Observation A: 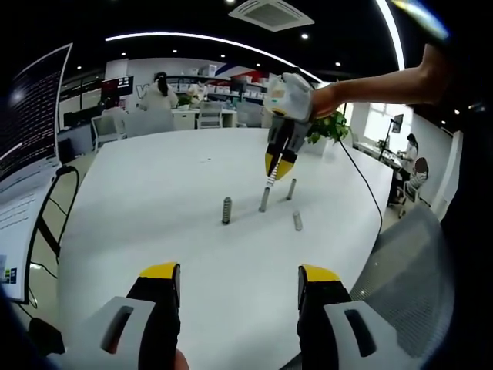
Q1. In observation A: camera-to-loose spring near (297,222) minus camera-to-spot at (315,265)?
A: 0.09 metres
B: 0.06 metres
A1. A

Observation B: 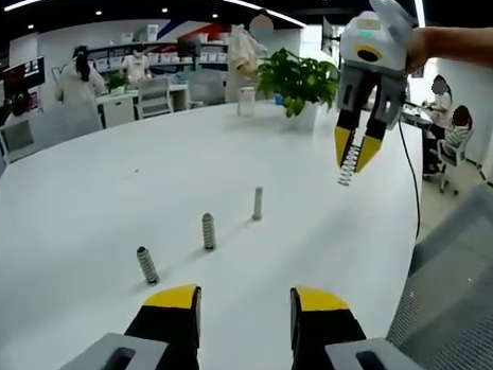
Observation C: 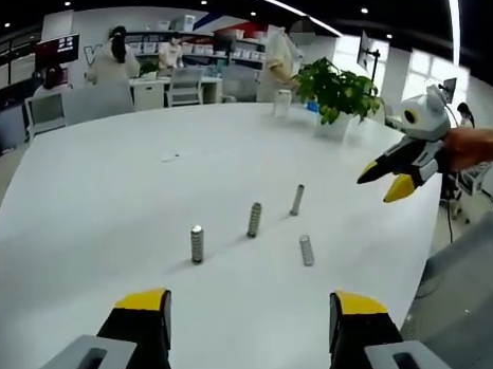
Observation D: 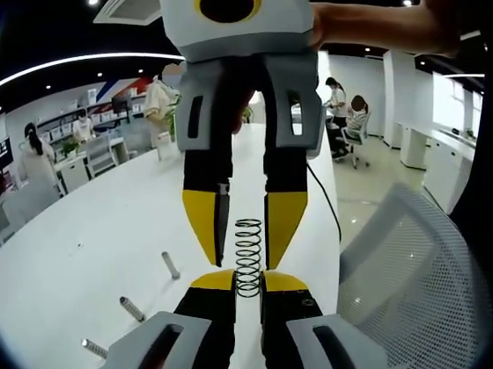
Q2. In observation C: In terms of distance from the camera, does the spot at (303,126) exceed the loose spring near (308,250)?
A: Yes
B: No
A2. A

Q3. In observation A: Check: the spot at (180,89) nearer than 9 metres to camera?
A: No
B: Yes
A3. B

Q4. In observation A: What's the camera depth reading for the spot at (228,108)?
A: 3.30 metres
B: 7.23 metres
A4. A

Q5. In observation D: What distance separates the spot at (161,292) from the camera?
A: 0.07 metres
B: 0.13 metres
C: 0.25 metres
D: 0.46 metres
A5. C

